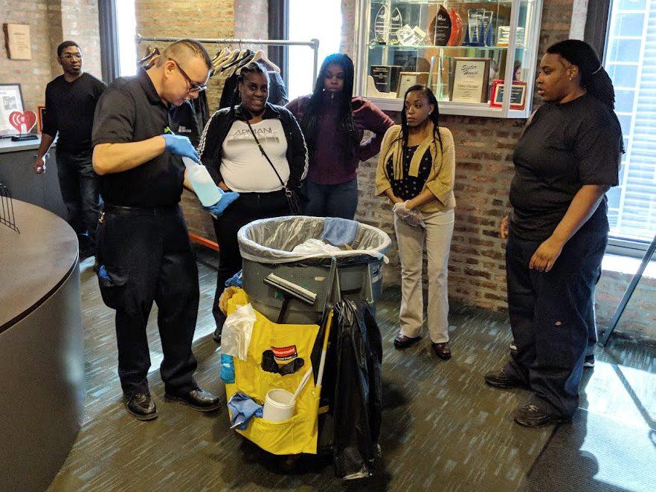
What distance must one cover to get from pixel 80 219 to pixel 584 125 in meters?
4.02

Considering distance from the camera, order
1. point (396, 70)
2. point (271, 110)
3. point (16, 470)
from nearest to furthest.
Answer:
point (16, 470) → point (271, 110) → point (396, 70)

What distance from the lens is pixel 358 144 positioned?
3.83 meters

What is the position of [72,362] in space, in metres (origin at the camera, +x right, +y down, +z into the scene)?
(-1.06, 0.48, 2.64)

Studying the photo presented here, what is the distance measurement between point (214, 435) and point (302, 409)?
0.56 metres

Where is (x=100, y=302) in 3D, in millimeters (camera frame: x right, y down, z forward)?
(-1521, 375, 4242)

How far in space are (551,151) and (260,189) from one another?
1.46 metres

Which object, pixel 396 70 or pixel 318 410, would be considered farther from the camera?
pixel 396 70

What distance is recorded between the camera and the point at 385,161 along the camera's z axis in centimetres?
355

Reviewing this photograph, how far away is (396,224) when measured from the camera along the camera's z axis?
3.65 metres

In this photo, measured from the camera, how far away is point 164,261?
278 cm

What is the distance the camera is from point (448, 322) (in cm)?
400

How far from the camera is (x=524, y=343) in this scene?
10.5 feet

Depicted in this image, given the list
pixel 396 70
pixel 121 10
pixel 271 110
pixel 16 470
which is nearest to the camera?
pixel 16 470

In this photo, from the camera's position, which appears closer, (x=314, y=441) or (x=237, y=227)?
(x=314, y=441)

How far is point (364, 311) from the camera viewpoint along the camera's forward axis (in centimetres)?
242

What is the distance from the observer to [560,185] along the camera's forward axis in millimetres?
2771

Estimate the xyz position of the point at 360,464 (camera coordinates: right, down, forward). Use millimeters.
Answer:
(119, 805, 2346)

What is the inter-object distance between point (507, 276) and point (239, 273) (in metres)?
1.33

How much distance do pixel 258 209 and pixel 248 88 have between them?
0.62m

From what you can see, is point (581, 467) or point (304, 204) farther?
point (304, 204)

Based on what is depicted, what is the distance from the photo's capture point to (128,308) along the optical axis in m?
2.74

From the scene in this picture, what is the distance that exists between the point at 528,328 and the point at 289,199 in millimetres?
1399
